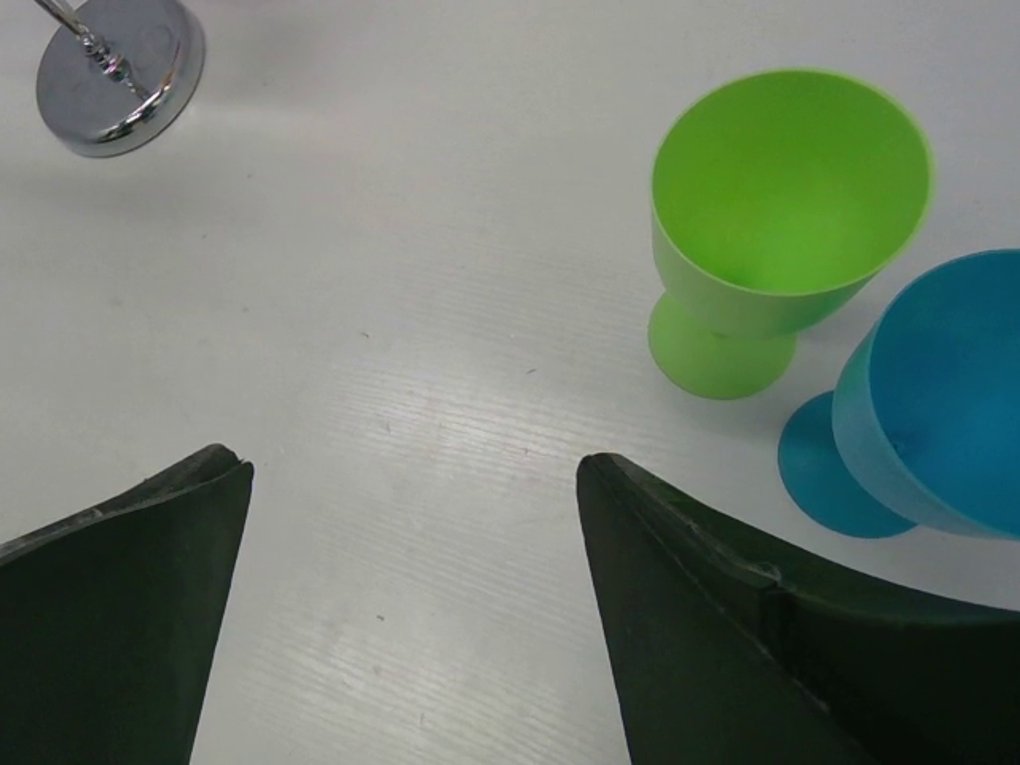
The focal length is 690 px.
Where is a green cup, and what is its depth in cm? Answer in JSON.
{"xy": [791, 166], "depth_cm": 25.6}
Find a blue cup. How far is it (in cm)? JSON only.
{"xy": [950, 442], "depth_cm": 27.5}
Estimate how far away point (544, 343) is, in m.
0.41
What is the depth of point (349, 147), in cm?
47.8
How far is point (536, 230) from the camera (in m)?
0.42
